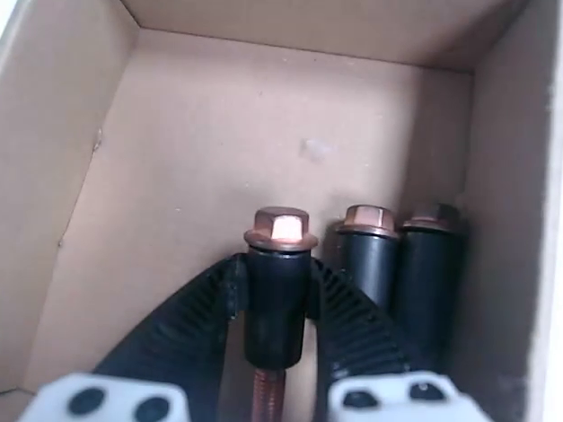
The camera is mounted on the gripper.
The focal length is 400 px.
which one is more distant the cardboard box at pixel (202, 156) or the surface at (123, 363)
Return JSON. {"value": "cardboard box at pixel (202, 156)"}
Which has the lower depth value, the surface at (163, 329) or the surface at (313, 40)? Return JSON. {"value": "surface at (163, 329)"}
Please tell me the depth of the surface at (343, 336) as seen from the camera. Use cm. Return JSON. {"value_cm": 9.3}
What's the distance from my viewpoint to the surface at (520, 409)? Use cm. Return JSON. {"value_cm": 8.6}
distance from camera to the surface at (156, 54)? Use cm. Return JSON. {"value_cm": 17.5}
how far away is the surface at (403, 132) from the camera in this shot
Use cm. Return JSON. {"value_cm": 15.3}
